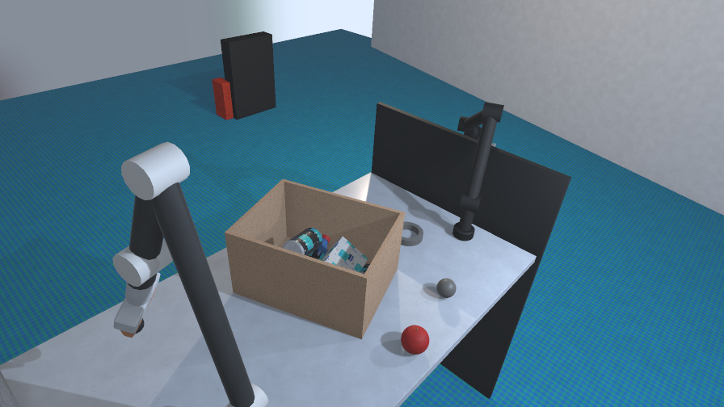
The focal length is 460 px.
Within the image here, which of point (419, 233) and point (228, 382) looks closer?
point (228, 382)

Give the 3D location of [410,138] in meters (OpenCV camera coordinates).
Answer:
(0.181, -0.245, 1.734)

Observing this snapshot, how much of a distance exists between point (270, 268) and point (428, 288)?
1.582 ft

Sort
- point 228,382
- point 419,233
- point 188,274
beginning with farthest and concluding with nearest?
point 419,233
point 228,382
point 188,274

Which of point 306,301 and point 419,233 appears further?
point 419,233

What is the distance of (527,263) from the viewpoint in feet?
4.93

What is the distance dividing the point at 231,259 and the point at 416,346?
54.0 centimetres

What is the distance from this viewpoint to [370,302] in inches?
47.02

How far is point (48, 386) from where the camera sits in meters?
1.05

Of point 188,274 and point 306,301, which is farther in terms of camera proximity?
point 306,301

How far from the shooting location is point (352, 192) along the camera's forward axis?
179.3 centimetres

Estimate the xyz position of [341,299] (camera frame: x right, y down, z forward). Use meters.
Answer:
(-0.052, 0.241, 1.160)

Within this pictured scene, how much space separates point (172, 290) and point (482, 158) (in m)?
1.02

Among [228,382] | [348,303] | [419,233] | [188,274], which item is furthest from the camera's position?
[419,233]

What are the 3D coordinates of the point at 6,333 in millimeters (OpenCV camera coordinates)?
(-1663, 610, 2149)

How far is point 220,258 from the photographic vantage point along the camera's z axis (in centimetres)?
143.9

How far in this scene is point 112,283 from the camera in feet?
8.03

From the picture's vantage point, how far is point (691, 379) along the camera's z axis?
7.061 ft

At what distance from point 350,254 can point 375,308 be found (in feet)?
0.54

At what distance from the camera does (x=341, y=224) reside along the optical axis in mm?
1424

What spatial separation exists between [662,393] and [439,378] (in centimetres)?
101.2

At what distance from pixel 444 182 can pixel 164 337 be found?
3.459 ft

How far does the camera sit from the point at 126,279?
74.2 cm
